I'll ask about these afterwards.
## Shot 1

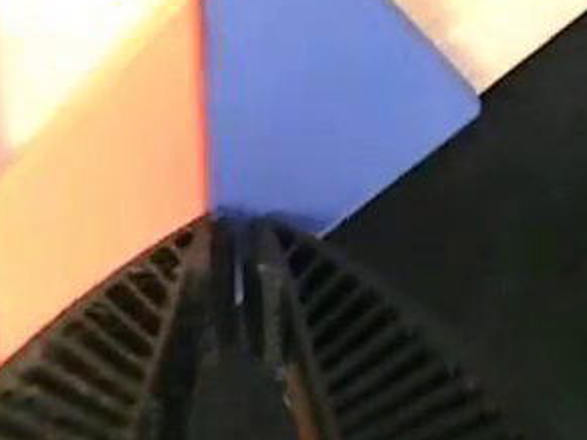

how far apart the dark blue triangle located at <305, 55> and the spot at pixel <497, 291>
It comes to 53mm.
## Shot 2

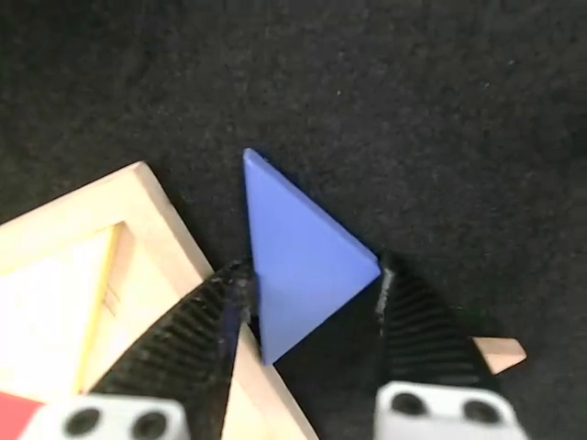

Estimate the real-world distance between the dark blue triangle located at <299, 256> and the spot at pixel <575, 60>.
Looks like 84mm.
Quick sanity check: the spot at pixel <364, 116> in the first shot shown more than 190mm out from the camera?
No
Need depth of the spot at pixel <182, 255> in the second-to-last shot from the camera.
Its depth is about 118mm.
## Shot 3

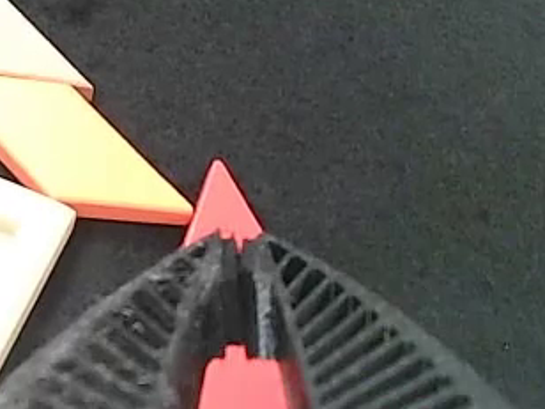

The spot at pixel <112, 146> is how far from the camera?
The camera is 211mm from the spot at pixel <112, 146>.
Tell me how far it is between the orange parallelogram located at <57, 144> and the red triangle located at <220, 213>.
About 45mm, straight-line.
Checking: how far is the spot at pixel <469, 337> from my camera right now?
Approximately 217mm.
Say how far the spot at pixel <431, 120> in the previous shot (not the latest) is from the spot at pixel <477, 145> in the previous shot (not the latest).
Estimated: 15mm.
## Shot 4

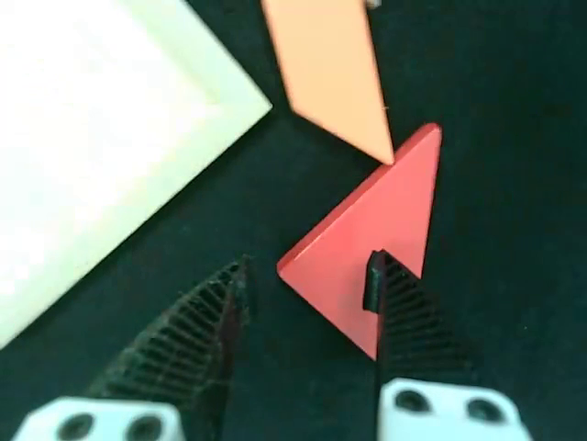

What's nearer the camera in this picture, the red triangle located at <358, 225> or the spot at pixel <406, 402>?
The spot at pixel <406, 402> is nearer.
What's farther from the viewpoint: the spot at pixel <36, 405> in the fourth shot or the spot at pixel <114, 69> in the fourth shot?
The spot at pixel <36, 405> in the fourth shot is further away.
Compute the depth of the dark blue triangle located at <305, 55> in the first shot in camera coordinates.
Somewhere near 121mm.
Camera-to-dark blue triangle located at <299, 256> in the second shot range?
Looks like 115mm.
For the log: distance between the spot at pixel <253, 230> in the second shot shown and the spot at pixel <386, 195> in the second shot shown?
I get 38mm.
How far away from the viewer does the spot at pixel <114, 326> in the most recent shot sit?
146mm or so.
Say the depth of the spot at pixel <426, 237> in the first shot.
143mm from the camera.
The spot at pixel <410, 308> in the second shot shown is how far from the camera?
The camera is 103mm from the spot at pixel <410, 308> in the second shot shown.
